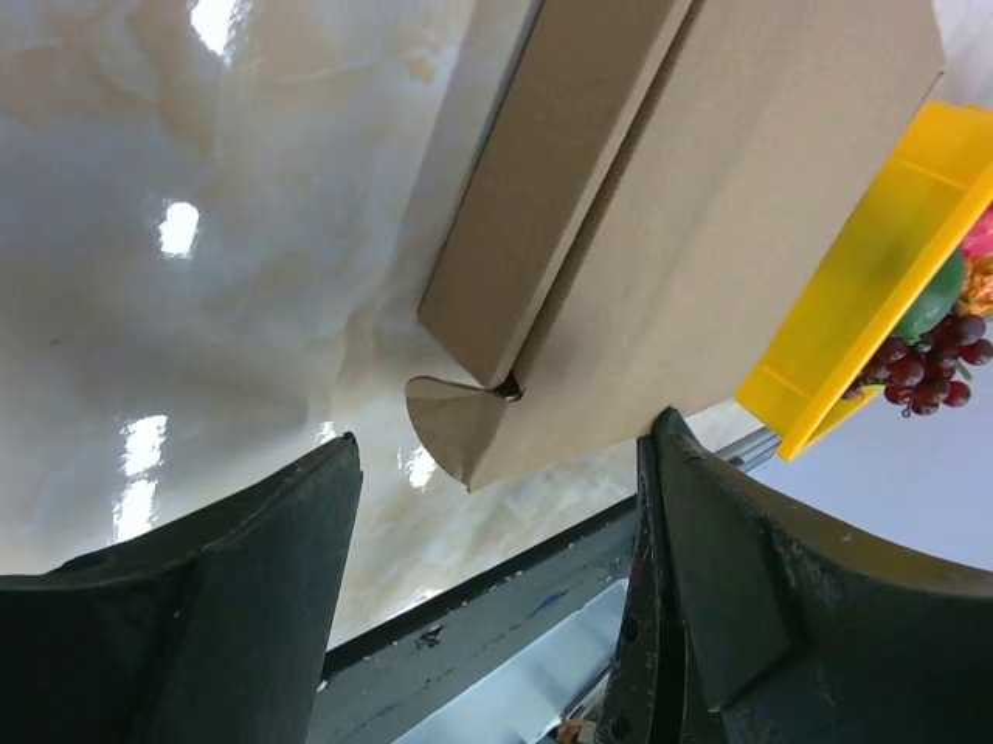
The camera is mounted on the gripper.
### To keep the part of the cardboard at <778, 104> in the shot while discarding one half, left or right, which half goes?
left

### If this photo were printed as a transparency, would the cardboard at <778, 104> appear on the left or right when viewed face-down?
left

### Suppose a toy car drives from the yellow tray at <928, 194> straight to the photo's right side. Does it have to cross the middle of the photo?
no

